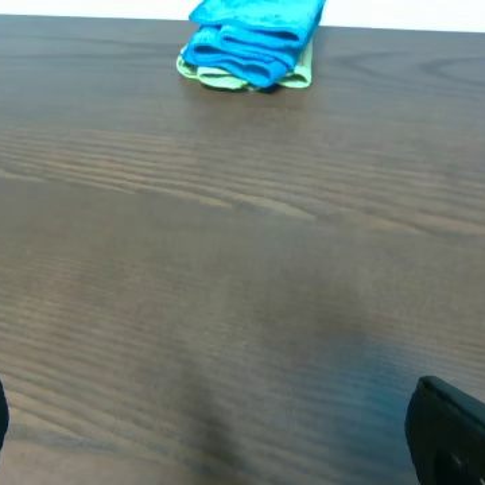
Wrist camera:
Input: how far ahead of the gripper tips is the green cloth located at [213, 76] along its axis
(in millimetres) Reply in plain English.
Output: The fingertips would draw level with the green cloth after a forward move of 395mm.
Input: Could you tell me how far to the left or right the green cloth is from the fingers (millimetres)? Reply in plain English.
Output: The arm's lateral step to align the jaws with the green cloth is 10mm right.
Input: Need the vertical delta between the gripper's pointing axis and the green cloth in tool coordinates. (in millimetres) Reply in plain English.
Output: Measured in the wrist cam image, the green cloth's vertical distance from the end effector's aim line is 30mm up.
